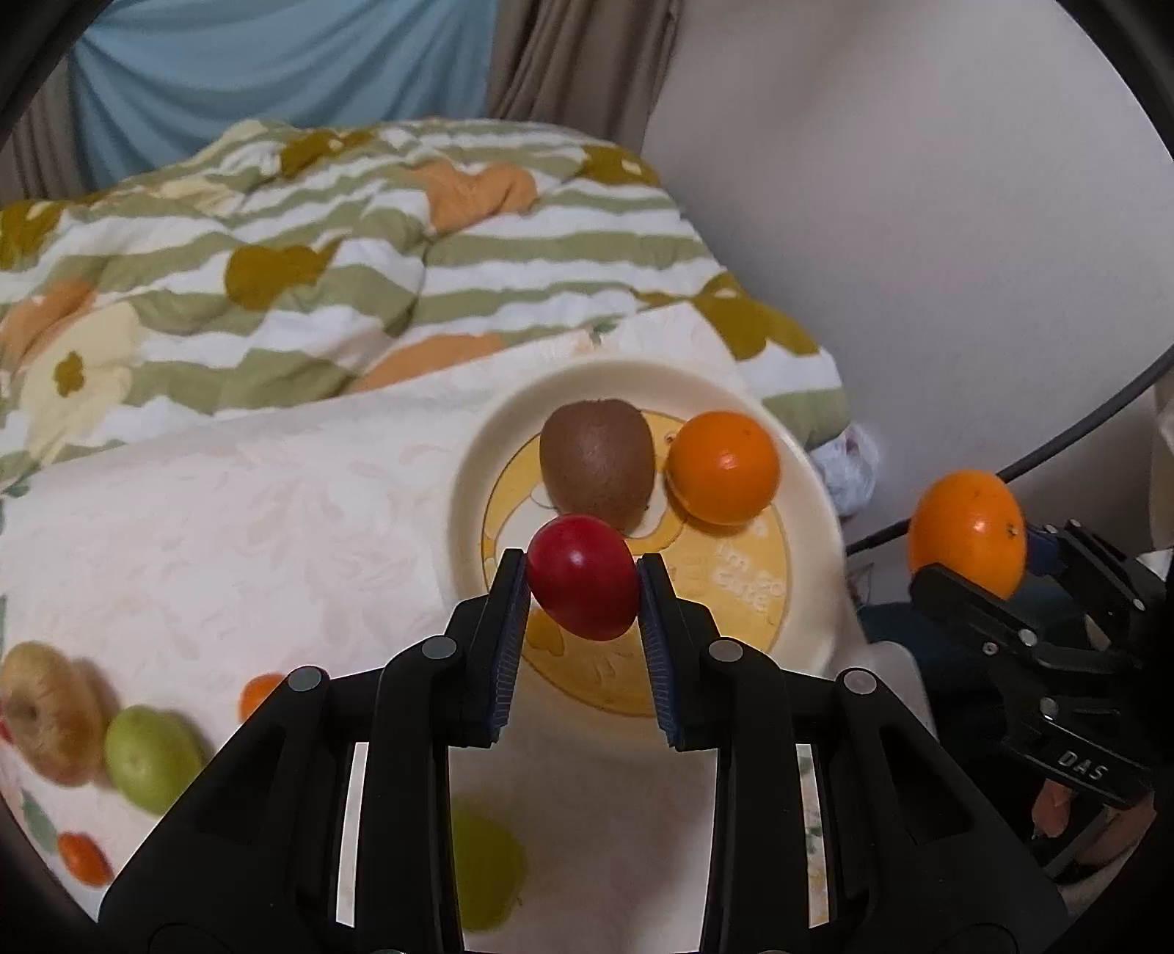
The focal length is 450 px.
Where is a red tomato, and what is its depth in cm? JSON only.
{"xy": [580, 571], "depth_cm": 10.0}
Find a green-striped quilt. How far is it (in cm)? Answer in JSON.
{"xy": [287, 266], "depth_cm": 45.8}
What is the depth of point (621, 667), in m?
0.183
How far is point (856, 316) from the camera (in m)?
0.640
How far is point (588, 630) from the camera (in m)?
0.108
